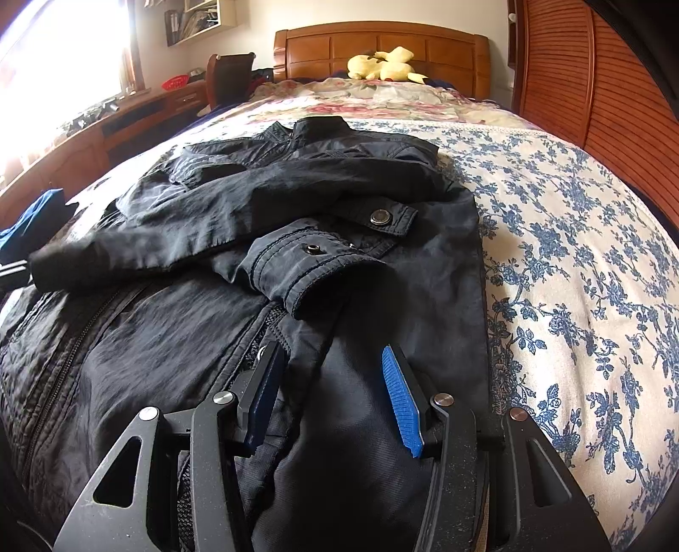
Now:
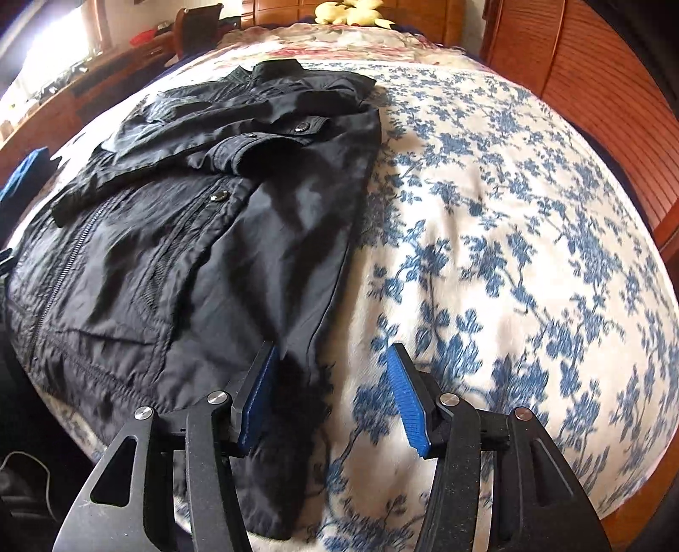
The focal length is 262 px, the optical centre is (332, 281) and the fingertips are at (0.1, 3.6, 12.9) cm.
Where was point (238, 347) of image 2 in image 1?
out of view
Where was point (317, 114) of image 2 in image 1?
[397, 200]
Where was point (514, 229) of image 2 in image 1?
[625, 365]
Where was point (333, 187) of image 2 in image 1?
[447, 333]
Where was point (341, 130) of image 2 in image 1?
[433, 229]
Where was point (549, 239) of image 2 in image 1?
[649, 364]
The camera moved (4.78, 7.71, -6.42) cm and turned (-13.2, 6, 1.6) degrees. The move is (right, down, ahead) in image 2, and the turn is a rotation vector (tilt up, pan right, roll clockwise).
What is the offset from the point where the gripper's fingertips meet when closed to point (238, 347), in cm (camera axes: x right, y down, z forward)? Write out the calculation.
In image 1: out of view, so can't triangulate
Estimated depth ≈ 12.3 cm
Right of the camera ≈ -4.7 cm
Down from the camera ≈ 3.3 cm
From the fingertips = (right, down, depth) - fingertips = (-4.7, 3.3, 12.3) - (0.1, 3.6, 12.9) = (-4.8, -0.3, -0.6) cm
Between the fingers? maybe
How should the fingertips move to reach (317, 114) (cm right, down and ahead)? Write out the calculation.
In image 1: (397, 200)
Lens distortion: too large to triangulate
Estimated depth ≈ 25.6 cm
Right of the camera ≈ -1.7 cm
Down from the camera ≈ -19.2 cm
From the fingertips = (right, down, depth) - fingertips = (-1.7, -19.2, 25.6) - (0.1, 3.6, 12.9) = (-1.8, -22.8, 12.7) cm
Between the fingers? no
